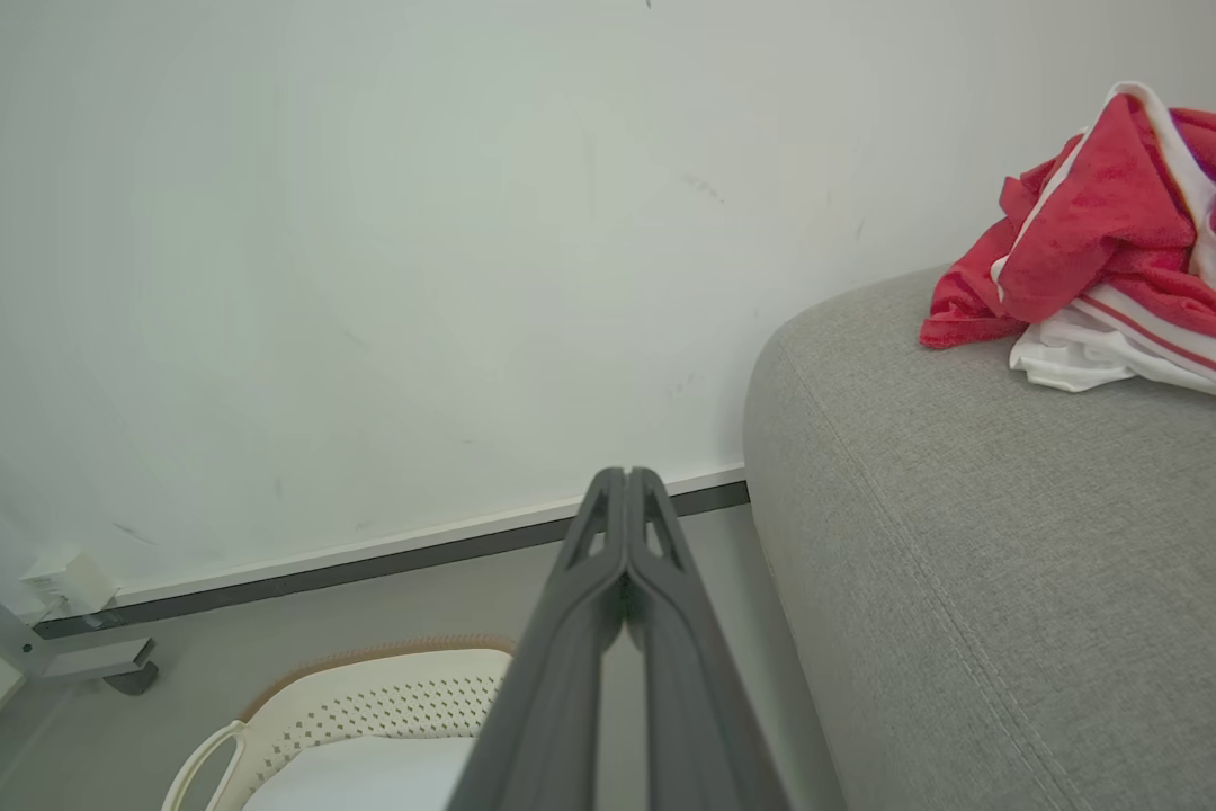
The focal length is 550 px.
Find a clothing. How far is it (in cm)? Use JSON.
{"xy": [1129, 235], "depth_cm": 25.0}
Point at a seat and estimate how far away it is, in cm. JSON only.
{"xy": [1038, 542], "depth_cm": 23.2}
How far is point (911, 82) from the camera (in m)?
0.510
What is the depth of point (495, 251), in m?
0.588
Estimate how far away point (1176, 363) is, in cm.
24.5
